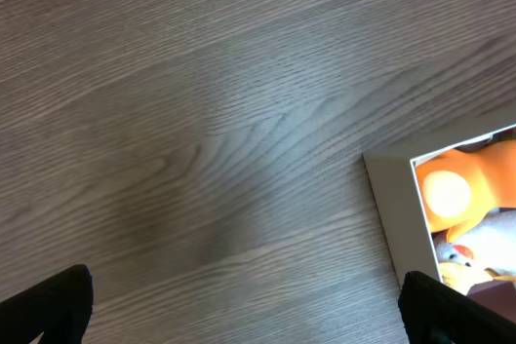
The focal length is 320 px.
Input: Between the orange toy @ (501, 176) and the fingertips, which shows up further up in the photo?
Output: The orange toy @ (501, 176).
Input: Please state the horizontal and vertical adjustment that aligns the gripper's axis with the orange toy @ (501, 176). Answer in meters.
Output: Right: 0.213 meters / down: 0.049 meters.
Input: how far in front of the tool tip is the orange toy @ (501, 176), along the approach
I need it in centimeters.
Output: 16.3 centimeters.
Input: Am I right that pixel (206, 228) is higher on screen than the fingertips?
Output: Yes.
